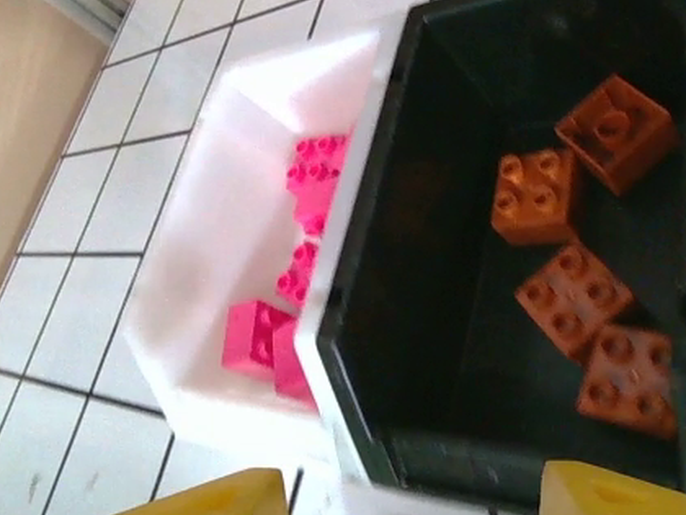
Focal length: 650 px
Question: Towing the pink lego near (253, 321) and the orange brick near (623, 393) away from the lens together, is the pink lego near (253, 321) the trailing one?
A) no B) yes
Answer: A

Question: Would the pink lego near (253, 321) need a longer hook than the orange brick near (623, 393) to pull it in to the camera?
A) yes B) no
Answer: A

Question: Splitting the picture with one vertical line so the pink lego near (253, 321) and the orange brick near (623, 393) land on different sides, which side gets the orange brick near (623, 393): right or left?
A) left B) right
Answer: B

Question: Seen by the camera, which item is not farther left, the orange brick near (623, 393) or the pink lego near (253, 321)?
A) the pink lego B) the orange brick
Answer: B

